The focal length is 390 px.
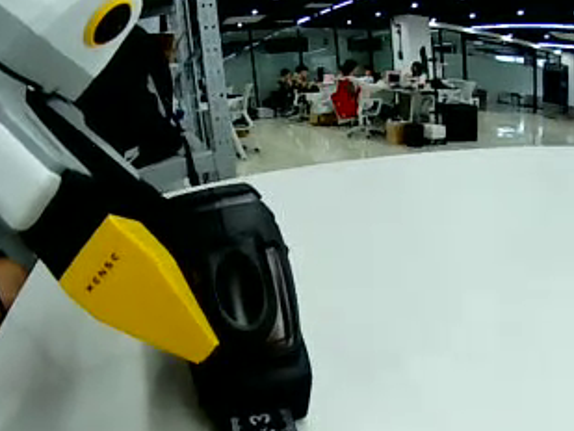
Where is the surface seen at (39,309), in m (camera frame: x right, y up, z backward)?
(-0.185, -0.064, -0.246)

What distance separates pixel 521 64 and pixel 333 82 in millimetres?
3561

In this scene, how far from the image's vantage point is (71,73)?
0.147m

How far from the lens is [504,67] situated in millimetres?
5760

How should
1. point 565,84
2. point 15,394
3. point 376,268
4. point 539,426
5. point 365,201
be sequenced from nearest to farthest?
point 539,426
point 15,394
point 376,268
point 365,201
point 565,84

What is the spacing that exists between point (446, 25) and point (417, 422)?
7181mm

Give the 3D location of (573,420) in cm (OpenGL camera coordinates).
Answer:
(12.7, -8.1, -11.9)

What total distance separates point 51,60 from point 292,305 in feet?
0.440

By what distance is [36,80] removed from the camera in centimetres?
12.9

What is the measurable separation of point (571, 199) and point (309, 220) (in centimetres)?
33.0

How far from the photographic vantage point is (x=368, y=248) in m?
0.298

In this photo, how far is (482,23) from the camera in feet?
18.543

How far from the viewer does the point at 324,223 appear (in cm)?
35.2

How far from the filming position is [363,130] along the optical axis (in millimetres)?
5168

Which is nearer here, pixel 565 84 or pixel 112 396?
pixel 112 396

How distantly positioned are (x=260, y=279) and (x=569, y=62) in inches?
305.03

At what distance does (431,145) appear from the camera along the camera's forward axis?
4.411m

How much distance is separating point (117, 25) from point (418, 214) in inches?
11.85

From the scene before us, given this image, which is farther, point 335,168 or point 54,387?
point 335,168

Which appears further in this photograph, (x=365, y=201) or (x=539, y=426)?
(x=365, y=201)

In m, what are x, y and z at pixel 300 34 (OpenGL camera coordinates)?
(0.242, 2.999, -5.990)

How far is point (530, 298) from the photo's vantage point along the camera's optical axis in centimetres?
21.2

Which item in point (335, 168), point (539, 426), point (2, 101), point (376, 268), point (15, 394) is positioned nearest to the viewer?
point (2, 101)
